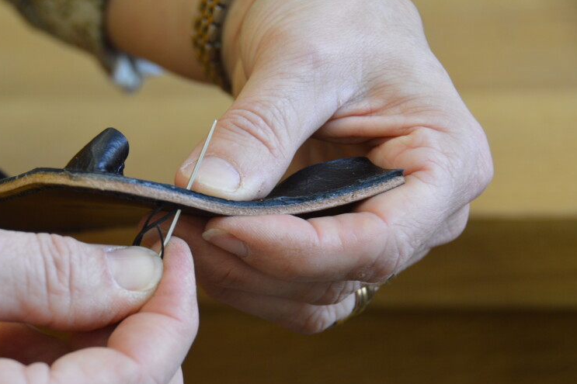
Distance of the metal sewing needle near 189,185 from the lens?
About 260 mm
